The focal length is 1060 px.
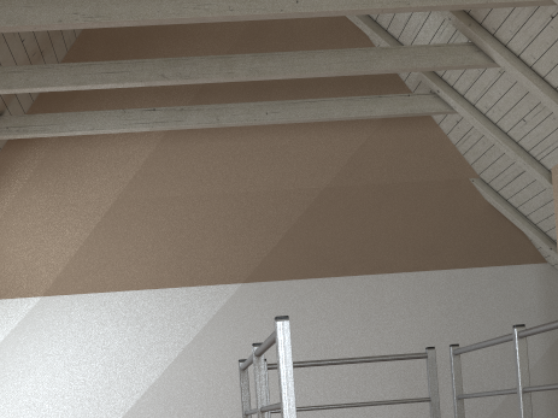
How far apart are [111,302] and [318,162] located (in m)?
1.24

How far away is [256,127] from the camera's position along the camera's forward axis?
5.07 m

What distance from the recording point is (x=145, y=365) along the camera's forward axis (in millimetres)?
5272

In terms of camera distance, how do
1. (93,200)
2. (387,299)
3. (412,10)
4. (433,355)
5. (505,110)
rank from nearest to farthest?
1. (412,10)
2. (433,355)
3. (505,110)
4. (93,200)
5. (387,299)

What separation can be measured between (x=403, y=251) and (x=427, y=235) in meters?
0.14

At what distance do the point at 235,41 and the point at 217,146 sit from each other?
1.60 feet

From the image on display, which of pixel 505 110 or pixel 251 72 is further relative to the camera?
pixel 505 110

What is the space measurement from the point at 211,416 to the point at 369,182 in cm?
139

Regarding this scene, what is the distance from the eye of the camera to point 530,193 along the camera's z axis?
504 centimetres

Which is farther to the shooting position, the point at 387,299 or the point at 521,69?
the point at 387,299

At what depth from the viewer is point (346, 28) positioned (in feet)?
16.2

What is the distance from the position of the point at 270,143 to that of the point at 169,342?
111 centimetres

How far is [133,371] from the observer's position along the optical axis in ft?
17.3

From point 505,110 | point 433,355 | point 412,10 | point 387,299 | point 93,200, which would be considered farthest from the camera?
point 387,299

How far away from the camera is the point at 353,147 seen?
5.17 m

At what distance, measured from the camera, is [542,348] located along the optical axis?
5.48 metres

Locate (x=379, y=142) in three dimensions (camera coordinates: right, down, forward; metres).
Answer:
(0.47, -0.30, 5.17)

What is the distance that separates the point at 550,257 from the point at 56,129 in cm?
255

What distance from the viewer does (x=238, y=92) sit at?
16.4ft

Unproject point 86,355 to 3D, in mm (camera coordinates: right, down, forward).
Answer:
(-966, 726, 5258)

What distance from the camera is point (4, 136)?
15.1ft

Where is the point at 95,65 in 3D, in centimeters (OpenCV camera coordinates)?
(-68, -52, 408)

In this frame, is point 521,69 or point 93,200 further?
point 93,200
